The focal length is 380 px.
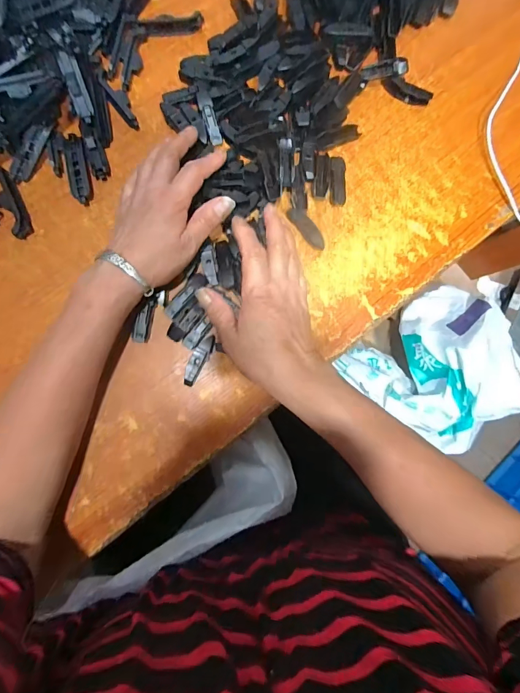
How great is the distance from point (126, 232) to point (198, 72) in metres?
0.21

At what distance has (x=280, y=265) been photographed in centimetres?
34.2

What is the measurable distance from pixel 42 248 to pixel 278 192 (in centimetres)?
24.3

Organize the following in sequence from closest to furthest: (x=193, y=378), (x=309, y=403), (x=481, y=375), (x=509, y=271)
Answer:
(x=309, y=403) → (x=193, y=378) → (x=481, y=375) → (x=509, y=271)

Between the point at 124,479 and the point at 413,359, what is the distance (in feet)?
2.10

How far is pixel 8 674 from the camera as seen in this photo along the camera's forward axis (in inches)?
8.95

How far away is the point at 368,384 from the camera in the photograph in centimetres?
81.2

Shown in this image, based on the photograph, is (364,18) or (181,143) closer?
(181,143)

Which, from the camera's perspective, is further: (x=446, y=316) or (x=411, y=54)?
(x=446, y=316)

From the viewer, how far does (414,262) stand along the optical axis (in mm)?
394

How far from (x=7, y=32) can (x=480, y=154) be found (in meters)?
0.48

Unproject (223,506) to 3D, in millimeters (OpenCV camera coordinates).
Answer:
(-39, 165, 426)

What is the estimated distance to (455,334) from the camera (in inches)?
32.17

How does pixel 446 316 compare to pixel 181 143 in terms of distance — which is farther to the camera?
pixel 446 316

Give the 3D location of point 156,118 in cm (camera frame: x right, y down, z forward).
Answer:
(-11.3, -24.7, 38.3)

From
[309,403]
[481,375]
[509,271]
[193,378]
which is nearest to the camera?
[309,403]

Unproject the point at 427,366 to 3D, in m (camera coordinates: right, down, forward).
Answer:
(0.347, 0.036, 0.802)

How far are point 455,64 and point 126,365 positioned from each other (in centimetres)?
49.8

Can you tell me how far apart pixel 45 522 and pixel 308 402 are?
0.23 metres

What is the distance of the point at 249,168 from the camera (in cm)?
36.5

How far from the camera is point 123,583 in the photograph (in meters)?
0.36

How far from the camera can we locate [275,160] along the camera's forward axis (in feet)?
1.20

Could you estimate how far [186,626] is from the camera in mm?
275
